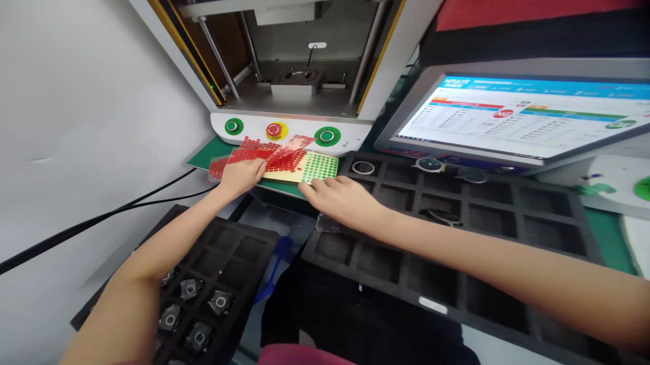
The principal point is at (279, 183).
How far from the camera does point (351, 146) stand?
0.363 meters

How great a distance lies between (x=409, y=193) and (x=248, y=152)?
0.374 meters

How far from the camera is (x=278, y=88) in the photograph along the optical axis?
1.328ft

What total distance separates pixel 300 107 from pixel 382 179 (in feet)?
0.986

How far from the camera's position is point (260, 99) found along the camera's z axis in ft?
1.468

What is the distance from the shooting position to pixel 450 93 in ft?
0.752

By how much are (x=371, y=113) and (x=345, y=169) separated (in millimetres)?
148

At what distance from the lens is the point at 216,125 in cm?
45.1

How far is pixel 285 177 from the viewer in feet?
1.205

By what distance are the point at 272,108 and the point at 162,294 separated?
2.022 ft

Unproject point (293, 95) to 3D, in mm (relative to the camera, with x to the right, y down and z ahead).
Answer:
(35, -292, 406)

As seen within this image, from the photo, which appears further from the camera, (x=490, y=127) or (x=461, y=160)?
(x=461, y=160)

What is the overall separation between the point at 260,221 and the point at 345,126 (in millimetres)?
877

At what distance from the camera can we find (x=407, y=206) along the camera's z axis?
298 millimetres

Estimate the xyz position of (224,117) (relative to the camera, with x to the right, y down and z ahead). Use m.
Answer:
(-0.149, -0.236, 0.439)

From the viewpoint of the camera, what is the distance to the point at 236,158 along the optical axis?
16.59 inches

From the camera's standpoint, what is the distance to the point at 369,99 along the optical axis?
11.27 inches

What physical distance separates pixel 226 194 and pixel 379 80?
0.354 m

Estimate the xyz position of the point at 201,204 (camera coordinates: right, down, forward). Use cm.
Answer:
(-14.0, 5.0, 29.0)
